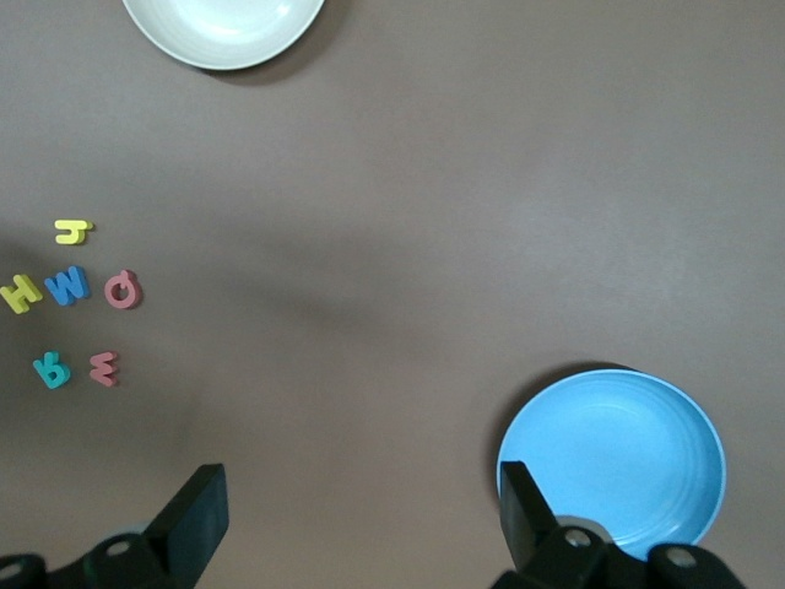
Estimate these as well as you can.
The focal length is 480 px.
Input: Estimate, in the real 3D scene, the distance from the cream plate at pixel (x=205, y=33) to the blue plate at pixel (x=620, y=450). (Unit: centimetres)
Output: 54.2 centimetres
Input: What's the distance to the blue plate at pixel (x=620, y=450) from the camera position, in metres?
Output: 0.438 metres
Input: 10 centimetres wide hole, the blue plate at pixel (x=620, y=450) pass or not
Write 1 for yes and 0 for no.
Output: 0
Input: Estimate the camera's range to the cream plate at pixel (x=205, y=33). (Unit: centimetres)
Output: 42.9 centimetres
